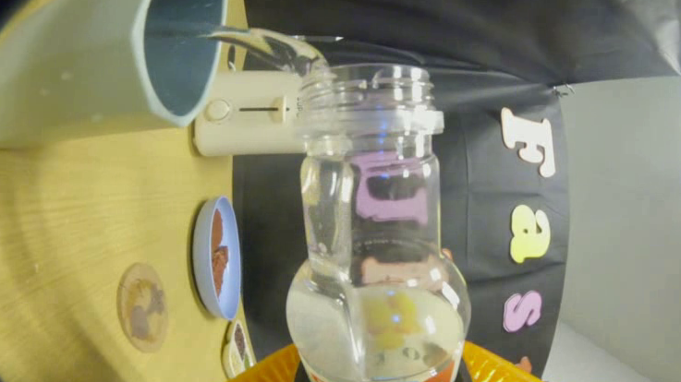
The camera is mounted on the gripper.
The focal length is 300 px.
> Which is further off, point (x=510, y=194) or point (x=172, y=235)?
point (x=510, y=194)
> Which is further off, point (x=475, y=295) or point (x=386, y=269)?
point (x=475, y=295)
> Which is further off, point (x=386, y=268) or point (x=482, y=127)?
point (x=482, y=127)
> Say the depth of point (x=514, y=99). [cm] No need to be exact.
122
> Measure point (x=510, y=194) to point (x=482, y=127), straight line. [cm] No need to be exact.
34
